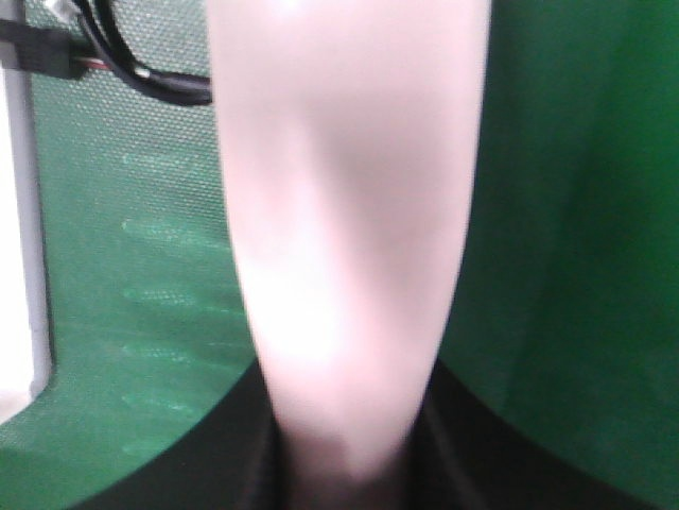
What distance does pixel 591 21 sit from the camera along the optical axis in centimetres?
13.3

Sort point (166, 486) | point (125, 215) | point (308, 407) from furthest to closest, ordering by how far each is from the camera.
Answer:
point (125, 215)
point (308, 407)
point (166, 486)

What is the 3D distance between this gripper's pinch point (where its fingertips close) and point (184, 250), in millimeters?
62

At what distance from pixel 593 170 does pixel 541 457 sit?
0.102 m

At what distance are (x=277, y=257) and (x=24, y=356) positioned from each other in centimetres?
11.6

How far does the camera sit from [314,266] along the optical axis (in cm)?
8.1

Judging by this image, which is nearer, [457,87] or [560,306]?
[457,87]

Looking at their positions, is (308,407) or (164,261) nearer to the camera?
(308,407)

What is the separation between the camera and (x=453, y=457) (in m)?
0.069

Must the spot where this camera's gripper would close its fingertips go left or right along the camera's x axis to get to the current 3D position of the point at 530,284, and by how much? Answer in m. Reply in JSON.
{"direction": "right", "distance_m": 0.058}

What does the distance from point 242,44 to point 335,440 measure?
65 mm

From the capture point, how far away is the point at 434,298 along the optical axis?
3.42 inches

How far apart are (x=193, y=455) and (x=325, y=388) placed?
0.079ft

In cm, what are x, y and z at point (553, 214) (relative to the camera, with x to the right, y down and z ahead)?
(6.1, -0.7, 15.2)

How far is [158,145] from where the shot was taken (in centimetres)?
14.1

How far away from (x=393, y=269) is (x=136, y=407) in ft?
0.427

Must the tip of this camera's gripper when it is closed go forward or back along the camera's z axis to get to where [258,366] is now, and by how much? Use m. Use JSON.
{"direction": "back", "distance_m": 0.023}

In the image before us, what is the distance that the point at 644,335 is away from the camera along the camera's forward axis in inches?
6.56

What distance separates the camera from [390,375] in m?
0.088

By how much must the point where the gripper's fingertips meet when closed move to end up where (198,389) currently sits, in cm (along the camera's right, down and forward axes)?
(-4.6, 2.0, 5.1)

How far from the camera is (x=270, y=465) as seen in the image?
7.9 centimetres

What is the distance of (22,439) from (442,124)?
0.595ft

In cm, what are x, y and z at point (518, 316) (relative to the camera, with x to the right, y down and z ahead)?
(5.5, 2.5, 16.3)

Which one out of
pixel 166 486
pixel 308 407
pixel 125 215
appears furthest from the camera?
pixel 125 215

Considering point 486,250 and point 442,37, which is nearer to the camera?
point 442,37

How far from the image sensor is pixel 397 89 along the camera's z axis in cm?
7.3

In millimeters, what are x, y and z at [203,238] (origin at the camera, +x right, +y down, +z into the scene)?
(-40, 0, 152)
